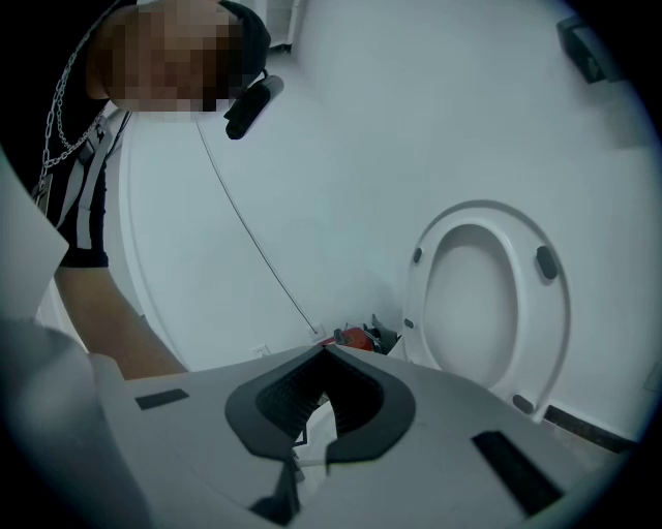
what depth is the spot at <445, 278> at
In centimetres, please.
about 30.3 cm
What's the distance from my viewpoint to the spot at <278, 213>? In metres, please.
about 0.764 m
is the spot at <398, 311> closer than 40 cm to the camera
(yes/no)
no
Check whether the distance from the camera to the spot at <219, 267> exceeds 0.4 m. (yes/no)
yes
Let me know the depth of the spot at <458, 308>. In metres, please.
about 0.281 m
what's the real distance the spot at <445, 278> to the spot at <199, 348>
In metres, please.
about 1.165 m
